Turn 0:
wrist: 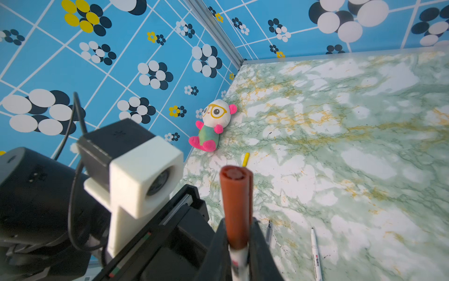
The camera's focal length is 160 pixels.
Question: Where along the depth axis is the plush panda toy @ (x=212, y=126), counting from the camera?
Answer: 55.9 centimetres.

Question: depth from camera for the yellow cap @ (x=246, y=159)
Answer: I'd estimate 46.9 centimetres.

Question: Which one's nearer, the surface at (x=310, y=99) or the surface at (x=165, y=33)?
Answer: That's the surface at (x=310, y=99).

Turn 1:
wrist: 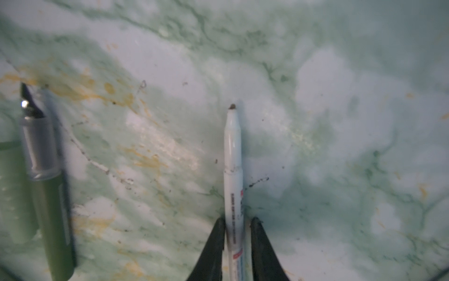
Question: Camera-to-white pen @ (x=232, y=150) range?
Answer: Approximately 7.8 centimetres.

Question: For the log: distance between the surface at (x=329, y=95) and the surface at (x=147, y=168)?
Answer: Around 10.1 centimetres.

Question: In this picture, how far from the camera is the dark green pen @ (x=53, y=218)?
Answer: The dark green pen @ (x=53, y=218) sits about 9.0 centimetres away.

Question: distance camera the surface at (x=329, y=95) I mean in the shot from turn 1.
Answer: Depth: 7.3 centimetres.

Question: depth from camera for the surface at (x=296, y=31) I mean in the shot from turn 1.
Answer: I'd say 6.6 centimetres.

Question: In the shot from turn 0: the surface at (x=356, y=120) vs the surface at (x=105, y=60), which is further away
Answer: The surface at (x=105, y=60) lies farther out.

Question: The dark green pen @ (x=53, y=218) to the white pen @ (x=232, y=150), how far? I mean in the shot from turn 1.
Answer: Straight line: 11.1 centimetres.

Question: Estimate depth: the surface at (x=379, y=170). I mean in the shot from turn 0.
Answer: 28.1 centimetres from the camera.

